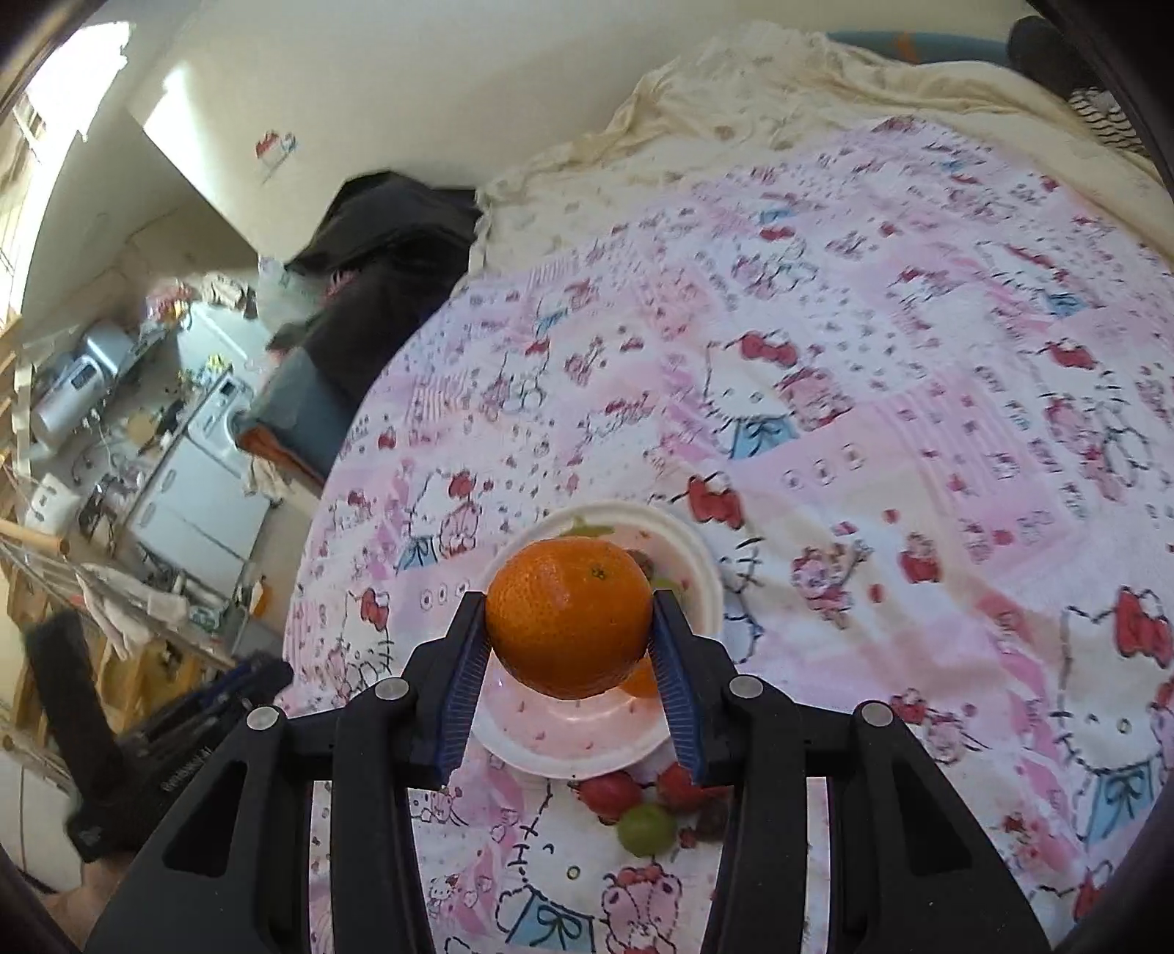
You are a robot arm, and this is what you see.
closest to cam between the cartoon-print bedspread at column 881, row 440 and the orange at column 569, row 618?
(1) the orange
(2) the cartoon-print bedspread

(1) the orange

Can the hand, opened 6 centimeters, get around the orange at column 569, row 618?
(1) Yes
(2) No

(1) Yes

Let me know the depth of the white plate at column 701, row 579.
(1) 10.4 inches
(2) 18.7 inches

(1) 10.4 inches

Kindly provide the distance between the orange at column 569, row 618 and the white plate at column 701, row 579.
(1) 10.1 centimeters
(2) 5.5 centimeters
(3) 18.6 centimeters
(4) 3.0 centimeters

(3) 18.6 centimeters

